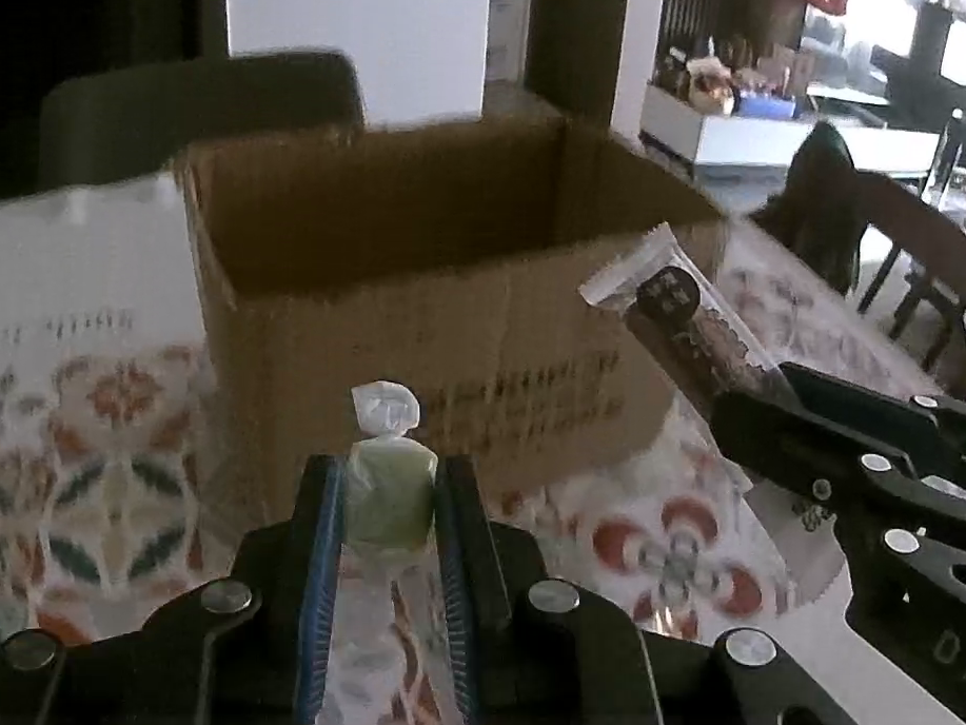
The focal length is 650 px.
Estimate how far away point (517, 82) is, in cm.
355.1
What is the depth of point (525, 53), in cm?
347.2
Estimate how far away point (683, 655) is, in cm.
6.7
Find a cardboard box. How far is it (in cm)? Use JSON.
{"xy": [310, 314], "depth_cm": 20.9}
